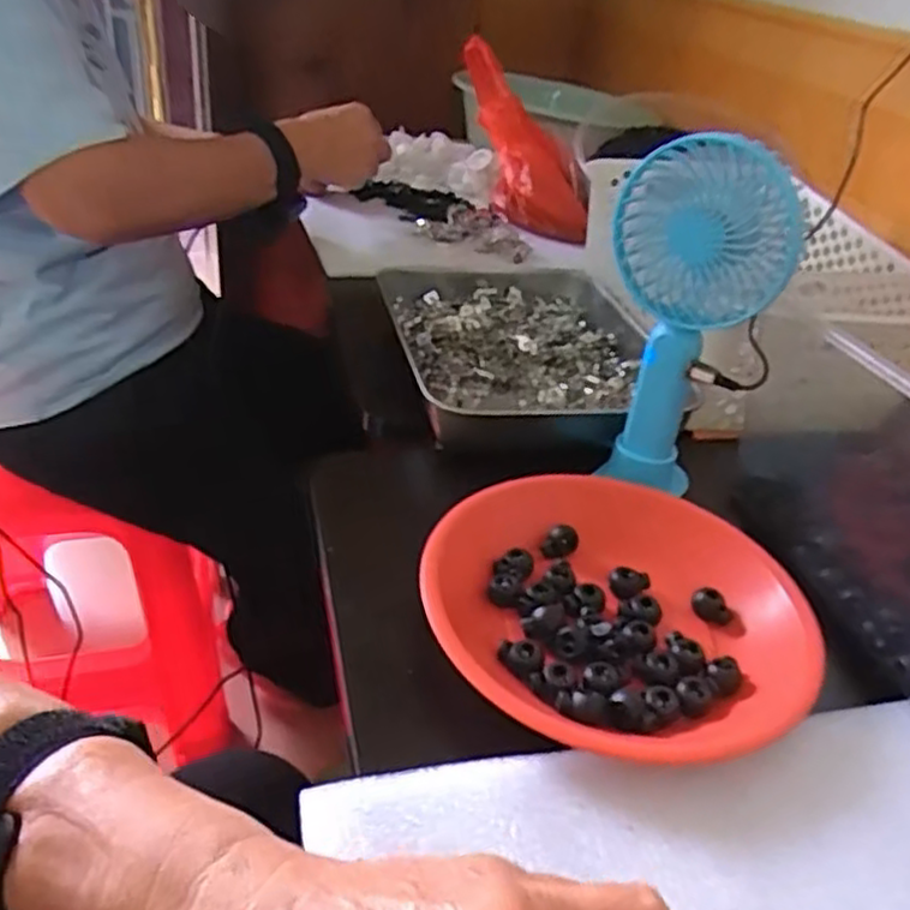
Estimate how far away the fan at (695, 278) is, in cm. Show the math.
Edge pixels: (732, 133), (635, 484)
True size: about 21.3 cm
Apparent size = sqrt((732 - 635)^2 + (484 - 133)^2) = 364 px
Focal length: about 810 px
Depth = focal length * true size / apparent size = 810 * 21.3 / 364 = 47.4 cm
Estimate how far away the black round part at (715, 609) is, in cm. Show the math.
Edge pixels: (701, 588), (723, 626)
True size: about 2.4 cm
Apparent size = sqrt((723 - 701)^2 + (626 - 588)^2) = 44 px
Depth = focal length * true size / apparent size = 810 * 2.4 / 44 = 44.2 cm
